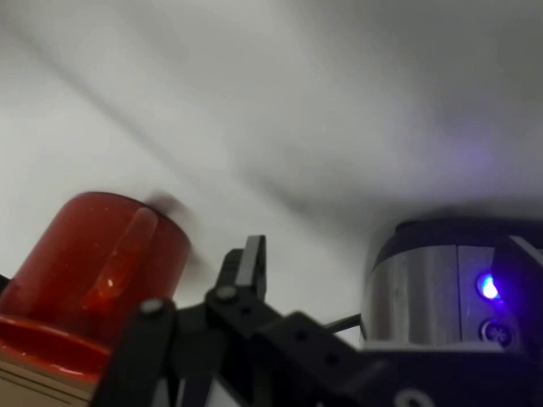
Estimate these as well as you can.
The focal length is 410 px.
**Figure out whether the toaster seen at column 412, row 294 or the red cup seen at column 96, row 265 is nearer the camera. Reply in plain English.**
Between the red cup seen at column 96, row 265 and the toaster seen at column 412, row 294, the lens is nearest to the toaster.

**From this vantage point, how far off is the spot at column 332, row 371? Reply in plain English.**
The distance from the camera to the spot at column 332, row 371 is 8.1 centimeters.

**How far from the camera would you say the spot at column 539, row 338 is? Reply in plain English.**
The distance from the camera to the spot at column 539, row 338 comes out to 12.5 centimeters.

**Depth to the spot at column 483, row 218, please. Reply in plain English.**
The estimated depth of the spot at column 483, row 218 from the camera is 18.5 centimeters.

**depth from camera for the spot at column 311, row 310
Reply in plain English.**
In this image, the depth of the spot at column 311, row 310 is roughly 31.0 centimeters.

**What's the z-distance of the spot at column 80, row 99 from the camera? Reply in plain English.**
The spot at column 80, row 99 has a depth from the camera of 18.9 centimeters.

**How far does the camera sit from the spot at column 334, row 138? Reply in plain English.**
Measured from the camera, the spot at column 334, row 138 is 17.0 centimeters away.

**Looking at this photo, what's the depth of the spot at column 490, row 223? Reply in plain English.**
The distance from the camera to the spot at column 490, row 223 comes out to 17.9 centimeters.

